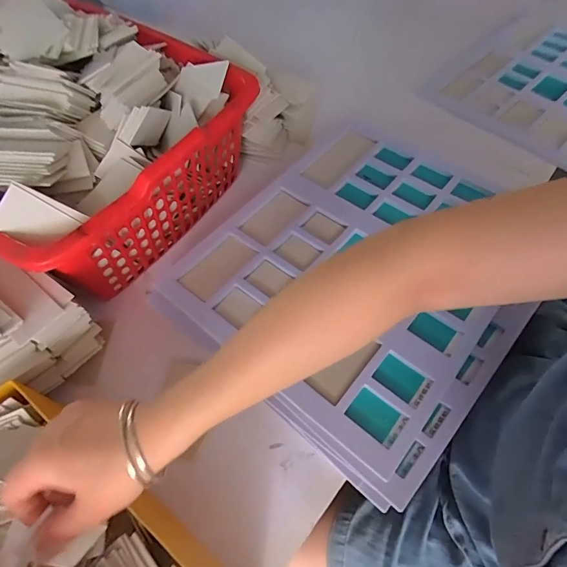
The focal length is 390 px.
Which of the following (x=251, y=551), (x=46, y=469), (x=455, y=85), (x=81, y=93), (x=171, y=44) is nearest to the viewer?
(x=46, y=469)

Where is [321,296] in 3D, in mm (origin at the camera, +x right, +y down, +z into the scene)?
(25, 8, 260)

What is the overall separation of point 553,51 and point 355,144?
0.555 meters

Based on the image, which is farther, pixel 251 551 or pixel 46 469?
pixel 251 551

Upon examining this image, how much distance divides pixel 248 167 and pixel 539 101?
0.561 meters

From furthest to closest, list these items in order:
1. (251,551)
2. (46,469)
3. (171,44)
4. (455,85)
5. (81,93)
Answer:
(455,85), (171,44), (81,93), (251,551), (46,469)

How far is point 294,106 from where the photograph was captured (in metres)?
0.631

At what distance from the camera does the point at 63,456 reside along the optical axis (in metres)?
0.259

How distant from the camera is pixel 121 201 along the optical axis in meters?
0.425

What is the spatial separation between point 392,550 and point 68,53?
716 millimetres

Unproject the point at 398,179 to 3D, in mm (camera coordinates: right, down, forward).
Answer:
(169, -153, 578)

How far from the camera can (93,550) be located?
318 mm

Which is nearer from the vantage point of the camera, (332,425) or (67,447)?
(67,447)

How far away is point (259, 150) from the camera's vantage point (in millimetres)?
673

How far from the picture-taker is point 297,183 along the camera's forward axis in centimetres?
58.5

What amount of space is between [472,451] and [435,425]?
5.5 centimetres

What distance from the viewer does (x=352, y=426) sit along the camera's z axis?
402mm

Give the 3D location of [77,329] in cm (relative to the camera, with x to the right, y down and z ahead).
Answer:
(-24.0, 5.4, 45.8)

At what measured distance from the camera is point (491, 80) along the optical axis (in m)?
0.786

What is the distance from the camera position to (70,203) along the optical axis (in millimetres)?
486

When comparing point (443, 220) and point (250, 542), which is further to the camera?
point (250, 542)

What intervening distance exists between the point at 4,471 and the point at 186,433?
0.188 m

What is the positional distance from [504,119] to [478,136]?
9.3 centimetres
